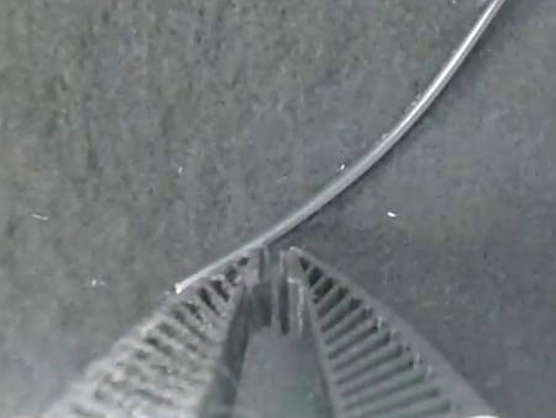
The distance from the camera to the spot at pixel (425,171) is 13.8 cm.
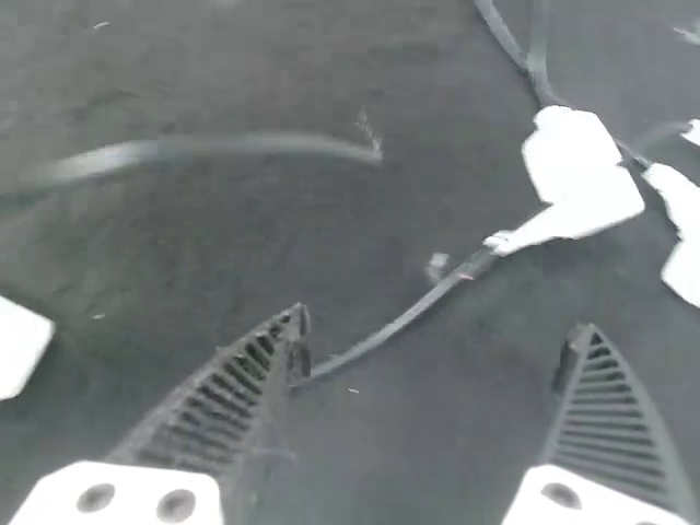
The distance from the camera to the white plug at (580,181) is 21.9 cm.
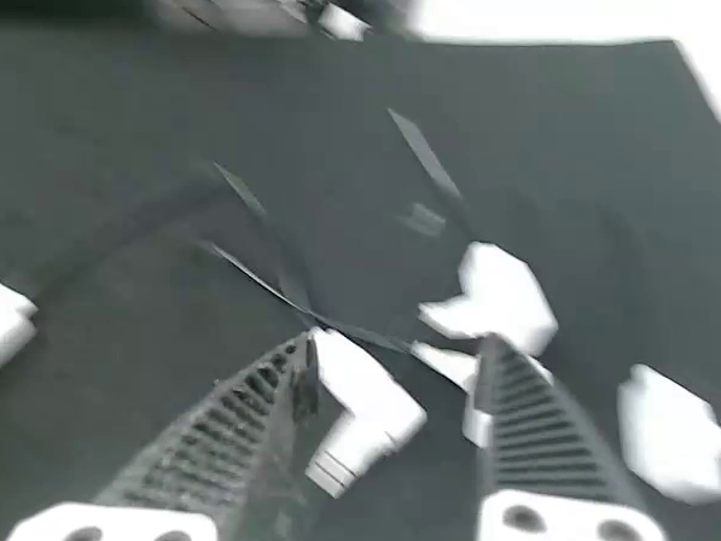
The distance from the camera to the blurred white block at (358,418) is 28.2 cm.
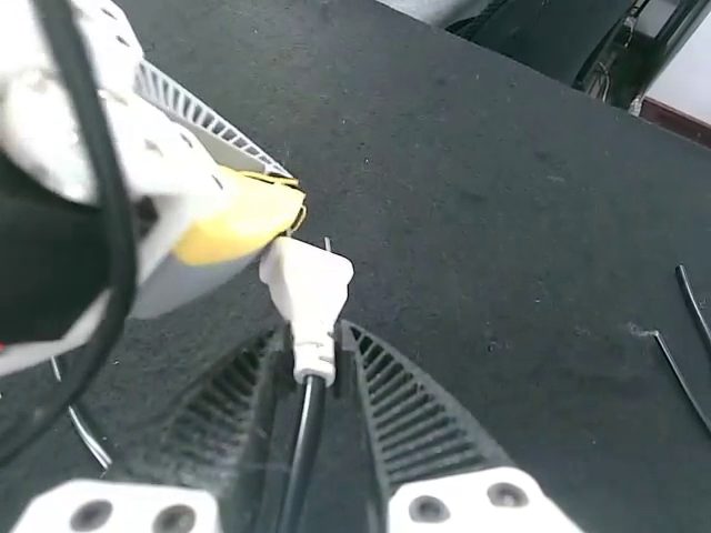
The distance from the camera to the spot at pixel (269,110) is 32.5 cm.
